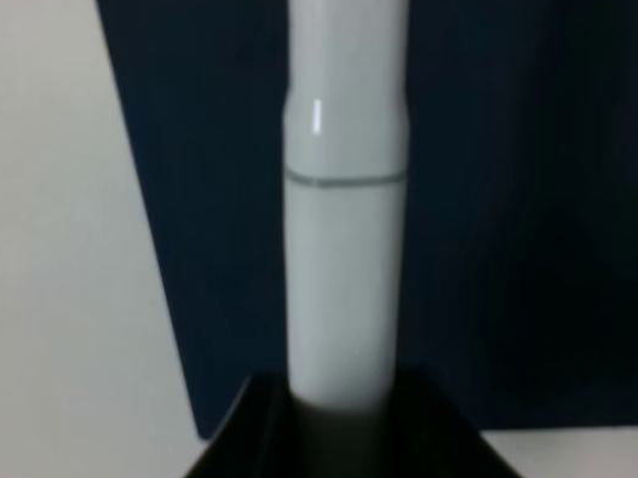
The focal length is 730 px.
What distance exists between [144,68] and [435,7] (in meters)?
0.09

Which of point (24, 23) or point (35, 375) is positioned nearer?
point (24, 23)

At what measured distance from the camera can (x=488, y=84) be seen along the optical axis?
208 mm

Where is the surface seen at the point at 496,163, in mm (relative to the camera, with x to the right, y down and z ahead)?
(51, -22, 214)

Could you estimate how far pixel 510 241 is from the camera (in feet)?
0.72

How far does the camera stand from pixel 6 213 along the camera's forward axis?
26.3cm

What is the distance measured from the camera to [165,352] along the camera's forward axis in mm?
268

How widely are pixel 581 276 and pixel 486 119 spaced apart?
54 mm

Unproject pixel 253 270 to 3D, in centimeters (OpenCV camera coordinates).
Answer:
(-2.1, 1.0, 23.8)

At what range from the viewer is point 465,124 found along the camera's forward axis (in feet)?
0.70

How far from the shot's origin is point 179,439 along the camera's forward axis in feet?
0.91

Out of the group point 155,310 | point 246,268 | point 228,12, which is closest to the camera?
point 228,12

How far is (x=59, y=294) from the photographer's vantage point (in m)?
0.27

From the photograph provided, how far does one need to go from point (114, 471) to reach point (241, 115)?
6.02 inches

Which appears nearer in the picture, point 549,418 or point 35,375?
point 549,418

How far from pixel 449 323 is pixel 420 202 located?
0.04m

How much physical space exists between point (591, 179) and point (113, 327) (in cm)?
17.0

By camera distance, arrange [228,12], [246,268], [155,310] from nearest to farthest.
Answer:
[228,12]
[246,268]
[155,310]

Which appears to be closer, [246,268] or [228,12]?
[228,12]

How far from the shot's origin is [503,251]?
8.66 inches

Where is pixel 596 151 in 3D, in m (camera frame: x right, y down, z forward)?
(0.077, -0.024, 0.208)

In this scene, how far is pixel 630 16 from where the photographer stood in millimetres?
197

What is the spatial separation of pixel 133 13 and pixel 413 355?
0.446 feet
